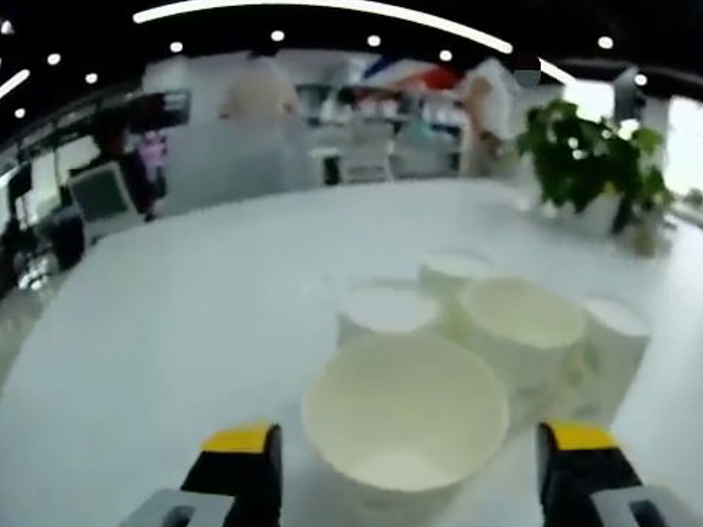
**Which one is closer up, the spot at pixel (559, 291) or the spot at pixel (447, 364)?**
the spot at pixel (447, 364)

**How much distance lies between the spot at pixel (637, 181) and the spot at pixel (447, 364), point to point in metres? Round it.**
about 0.65 m

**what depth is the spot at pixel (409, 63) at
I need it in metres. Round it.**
about 4.65 m

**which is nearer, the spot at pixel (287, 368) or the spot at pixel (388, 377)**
the spot at pixel (388, 377)

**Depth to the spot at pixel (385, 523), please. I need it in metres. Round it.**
about 0.12 m

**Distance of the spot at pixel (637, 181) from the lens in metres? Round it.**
about 0.42 m

